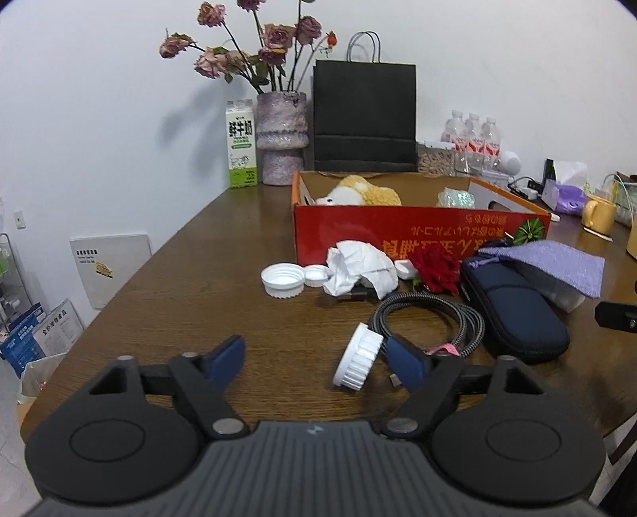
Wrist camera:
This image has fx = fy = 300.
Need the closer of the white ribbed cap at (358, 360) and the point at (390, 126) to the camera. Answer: white ribbed cap at (358, 360)
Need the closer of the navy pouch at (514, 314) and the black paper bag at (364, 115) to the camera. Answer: navy pouch
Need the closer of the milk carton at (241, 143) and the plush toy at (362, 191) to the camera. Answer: plush toy
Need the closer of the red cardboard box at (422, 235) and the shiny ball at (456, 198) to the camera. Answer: red cardboard box
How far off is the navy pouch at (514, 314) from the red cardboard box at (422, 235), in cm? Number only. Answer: 13.1
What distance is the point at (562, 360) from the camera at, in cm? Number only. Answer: 17.2
